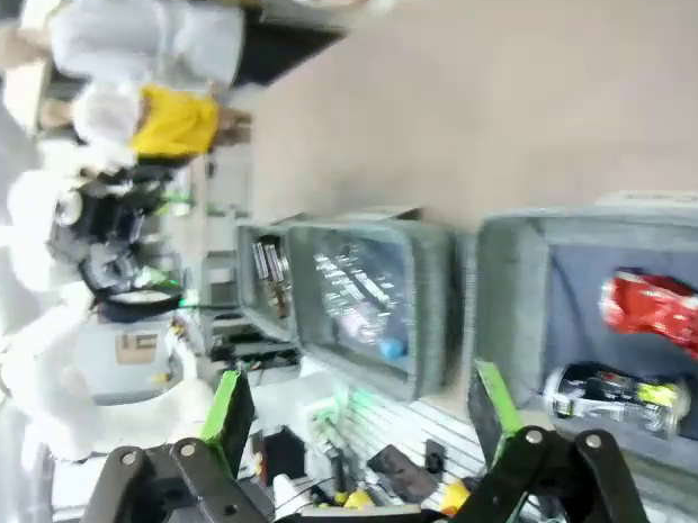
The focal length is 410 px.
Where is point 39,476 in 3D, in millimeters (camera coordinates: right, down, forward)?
(-3273, 2248, 2962)

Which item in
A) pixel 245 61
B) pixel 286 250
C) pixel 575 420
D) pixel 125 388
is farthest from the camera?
pixel 125 388

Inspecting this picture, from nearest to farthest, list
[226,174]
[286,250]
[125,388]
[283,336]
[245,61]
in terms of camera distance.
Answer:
[286,250], [283,336], [245,61], [226,174], [125,388]

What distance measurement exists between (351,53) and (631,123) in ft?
1.681

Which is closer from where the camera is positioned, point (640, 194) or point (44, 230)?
point (640, 194)

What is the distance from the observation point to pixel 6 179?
137.57 inches

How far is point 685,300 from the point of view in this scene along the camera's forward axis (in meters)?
0.247

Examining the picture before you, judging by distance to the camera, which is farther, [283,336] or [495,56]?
[283,336]

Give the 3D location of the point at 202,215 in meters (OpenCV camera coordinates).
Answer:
(-0.885, -0.281, 2.346)

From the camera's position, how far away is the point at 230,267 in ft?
8.319

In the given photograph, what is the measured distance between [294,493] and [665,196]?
123.5 cm

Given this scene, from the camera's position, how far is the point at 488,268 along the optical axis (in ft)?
1.256

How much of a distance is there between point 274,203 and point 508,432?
0.922 meters

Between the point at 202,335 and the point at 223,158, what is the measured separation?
3.996ft

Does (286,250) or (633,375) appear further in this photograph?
(286,250)

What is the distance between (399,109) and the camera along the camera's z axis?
57.8cm

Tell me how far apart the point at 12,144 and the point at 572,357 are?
5.695 m

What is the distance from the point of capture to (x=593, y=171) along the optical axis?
13.48 inches

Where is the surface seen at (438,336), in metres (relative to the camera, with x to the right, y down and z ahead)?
(0.105, 0.088, 0.466)

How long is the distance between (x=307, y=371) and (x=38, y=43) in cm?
135.8

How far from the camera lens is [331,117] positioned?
0.734m

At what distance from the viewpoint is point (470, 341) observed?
0.380 metres

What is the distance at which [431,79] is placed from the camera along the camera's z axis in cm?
52.0
